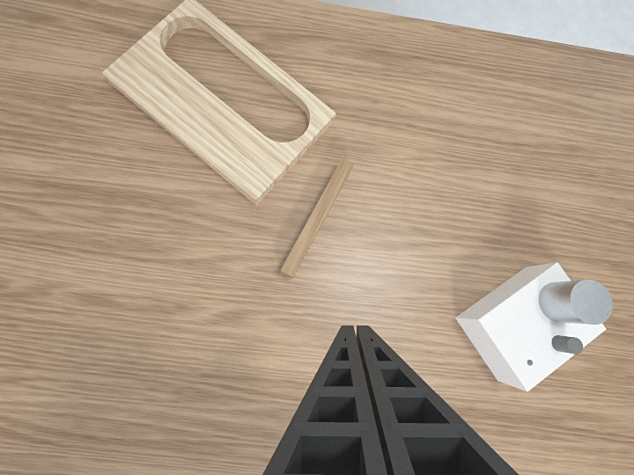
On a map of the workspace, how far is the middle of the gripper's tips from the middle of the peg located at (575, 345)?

17.2 cm

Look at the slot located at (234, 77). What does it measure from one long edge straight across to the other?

4.5 cm

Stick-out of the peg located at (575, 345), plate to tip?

1.4 cm

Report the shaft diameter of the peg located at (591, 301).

2.9 cm

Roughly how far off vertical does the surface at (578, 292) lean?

90 degrees

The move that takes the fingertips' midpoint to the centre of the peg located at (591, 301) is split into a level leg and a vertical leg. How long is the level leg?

17.4 cm

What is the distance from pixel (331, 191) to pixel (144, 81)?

17.7 cm

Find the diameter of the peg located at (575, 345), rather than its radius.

1.1 cm

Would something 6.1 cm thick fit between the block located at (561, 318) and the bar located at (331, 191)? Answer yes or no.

yes

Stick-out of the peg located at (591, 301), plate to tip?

2.9 cm

